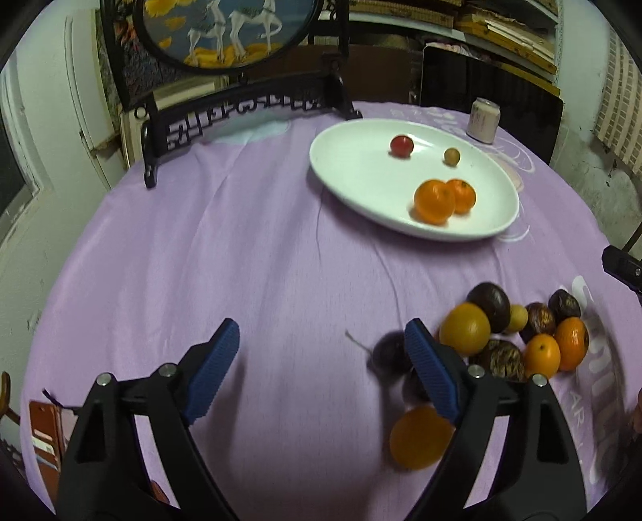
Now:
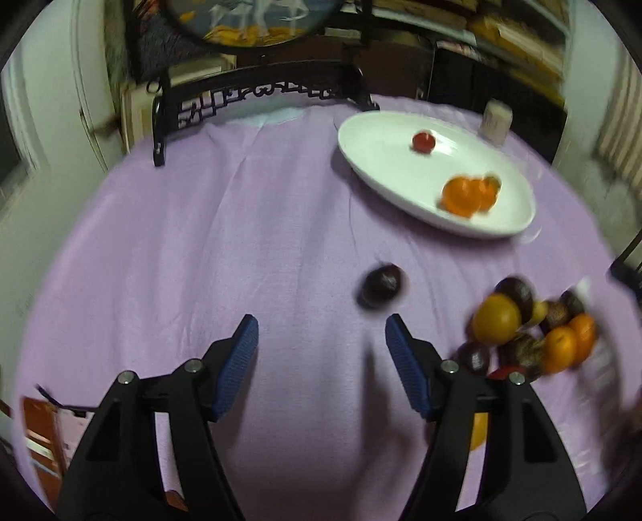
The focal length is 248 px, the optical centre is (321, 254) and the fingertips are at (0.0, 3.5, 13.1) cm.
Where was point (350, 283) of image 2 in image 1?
[312, 295]
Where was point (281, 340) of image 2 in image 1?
[246, 349]
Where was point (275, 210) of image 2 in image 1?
[249, 227]
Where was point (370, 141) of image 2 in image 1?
[344, 152]
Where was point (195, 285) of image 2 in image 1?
[176, 300]
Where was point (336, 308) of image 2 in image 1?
[297, 319]
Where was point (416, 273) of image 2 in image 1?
[381, 283]
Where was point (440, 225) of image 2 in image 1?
[410, 233]
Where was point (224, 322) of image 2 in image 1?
[198, 333]
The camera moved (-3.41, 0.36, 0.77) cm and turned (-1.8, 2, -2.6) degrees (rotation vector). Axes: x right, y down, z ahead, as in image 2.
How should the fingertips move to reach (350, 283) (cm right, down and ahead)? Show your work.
Match in image 1: (312, 295)
Lens distortion: small
Without the rotation = (312, 295) rotated by (1.8, -2, 2.6) degrees = (302, 286)
Shift in x = 302 - 350 = -48 px
Pixels from centre = 302 - 321 = -19 px
Depth = (focal length * move right - pixels from centre * move ahead) / shift = (248 * (-3.41) - (-19) * 0.77) / (-48) = (-845.68 - (-14.63)) / (-48) = -831.05 / (-48) = 17.3 cm
Right of the camera = (x - centre x) * depth / focal length = (350 - 321) * 17.3 / 248 = 2.0 cm
Down from the camera = (y - centre y) * depth / focal length = (283 - 254) * 17.3 / 248 = 2.0 cm
Offset = (right, down, depth) - fingertips = (2.0, 2.0, 17.3) - (0.0, 3.5, 13.1) = (2.0, -1.5, 4.2) cm
Would the fingertips close on that exact spot? no
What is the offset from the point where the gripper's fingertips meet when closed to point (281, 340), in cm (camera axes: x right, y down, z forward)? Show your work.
Match in image 1: (246, 349)
Lens distortion: too large to triangulate
Depth by eye ~ 14.5 cm
Right of the camera ~ -2.4 cm
Down from the camera ~ 5.3 cm
Offset = (right, down, depth) - fingertips = (-2.4, 5.3, 14.5) - (0.0, 3.5, 13.1) = (-2.4, 1.8, 1.4) cm
Would the fingertips close on that exact spot? no
